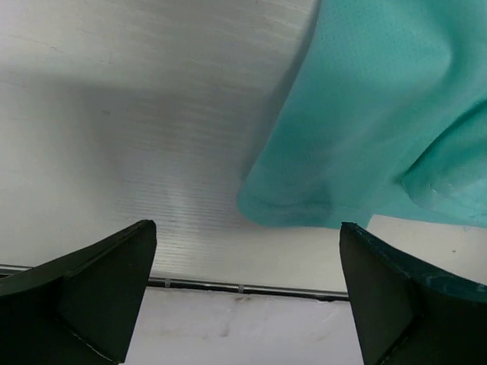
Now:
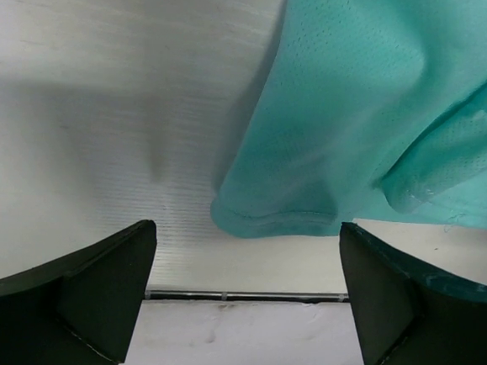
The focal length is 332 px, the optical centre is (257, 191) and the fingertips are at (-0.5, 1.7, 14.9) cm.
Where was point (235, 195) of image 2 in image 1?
[261, 185]
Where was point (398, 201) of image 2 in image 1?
[419, 196]
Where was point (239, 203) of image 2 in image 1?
[264, 192]
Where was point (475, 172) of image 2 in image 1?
out of view
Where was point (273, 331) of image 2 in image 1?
[287, 328]
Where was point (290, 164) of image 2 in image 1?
[316, 155]
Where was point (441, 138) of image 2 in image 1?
[464, 134]
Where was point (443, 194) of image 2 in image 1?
[465, 191]
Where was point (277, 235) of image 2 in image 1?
[300, 225]
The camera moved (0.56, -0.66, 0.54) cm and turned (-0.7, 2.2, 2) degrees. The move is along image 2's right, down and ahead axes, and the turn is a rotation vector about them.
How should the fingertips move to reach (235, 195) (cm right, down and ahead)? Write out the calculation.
Same point in image 1: (261, 185)
Lens distortion: small
With the camera's turn undone = (261, 185) rotated by (0.7, -2.2, -2) degrees = (248, 181)
Disparity in y = 181 - 195 = -14 px
Pixels from centre = 181 - 191 = -10 px
Depth = (focal length * move down - pixels from centre * move ahead) / disparity = (332 * (-0.66) - (-10) * 0.54) / (-14) = (-219.12 - (-5.4)) / (-14) = -213.72 / (-14) = 15.3 cm
Right of the camera = (x - centre x) * depth / focal length = (235 - 257) * 15.3 / 332 = -1.0 cm
Down from the camera = (y - centre y) * depth / focal length = (195 - 191) * 15.3 / 332 = 0.2 cm
Offset = (right, down, depth) - fingertips = (-1.0, 0.2, 15.3) - (-0.5, 1.7, 14.9) = (-0.5, -1.5, 0.4) cm
Would closing now pinch that exact spot? maybe
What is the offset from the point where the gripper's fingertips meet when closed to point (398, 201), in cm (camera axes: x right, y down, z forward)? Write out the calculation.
Same point in image 1: (419, 196)
Lens distortion: small, but the shift is too small to rely on once the turn is undone
Estimated depth: about 15.3 cm
Right of the camera = (x - centre x) * depth / focal length = (398 - 257) * 15.3 / 332 = 6.5 cm
Down from the camera = (y - centre y) * depth / focal length = (201 - 191) * 15.3 / 332 = 0.5 cm
Offset = (right, down, depth) - fingertips = (6.5, 0.5, 15.3) - (-0.5, 1.7, 14.9) = (7.0, -1.2, 0.4) cm
Would closing now pinch that exact spot? no
